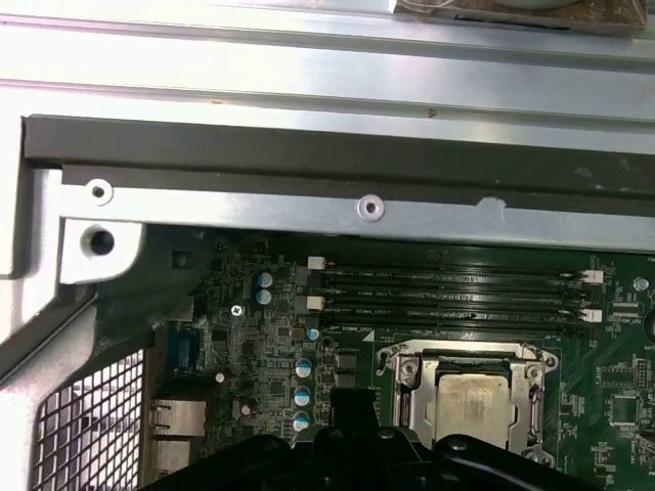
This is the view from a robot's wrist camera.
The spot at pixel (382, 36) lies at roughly 25.4 cm from the camera.
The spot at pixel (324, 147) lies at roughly 7.4 cm from the camera.
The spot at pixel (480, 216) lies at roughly 7.6 cm from the camera.
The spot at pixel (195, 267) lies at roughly 16.0 cm from the camera.
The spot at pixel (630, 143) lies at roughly 25.9 cm from the camera.
